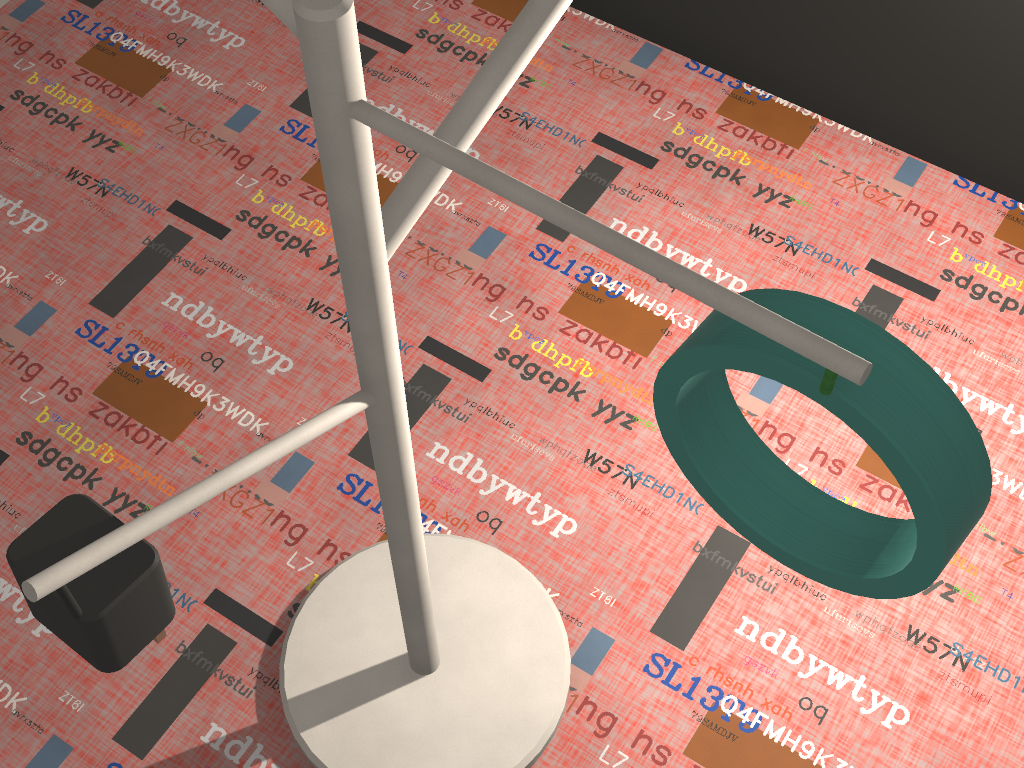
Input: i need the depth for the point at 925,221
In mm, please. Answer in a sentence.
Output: The camera sees the point at 925,221 at a depth of 921 mm.
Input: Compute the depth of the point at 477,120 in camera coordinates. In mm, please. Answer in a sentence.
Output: From where the picture was taken, the point at 477,120 is about 463 mm away.
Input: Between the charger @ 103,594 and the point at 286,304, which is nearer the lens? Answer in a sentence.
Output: Out of the point at 286,304 and the charger @ 103,594, closest to the camera is the charger @ 103,594.
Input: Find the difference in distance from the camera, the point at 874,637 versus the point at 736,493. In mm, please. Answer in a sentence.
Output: Relative to the point at 736,493, the point at 874,637 is further back by 343 mm.
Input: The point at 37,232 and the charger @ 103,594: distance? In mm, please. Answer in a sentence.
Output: A straight line from the point at 37,232 to the charger @ 103,594 would be 542 mm long.
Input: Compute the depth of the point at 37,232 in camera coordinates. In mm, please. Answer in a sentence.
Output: The point at 37,232 has a depth from the camera of 923 mm.
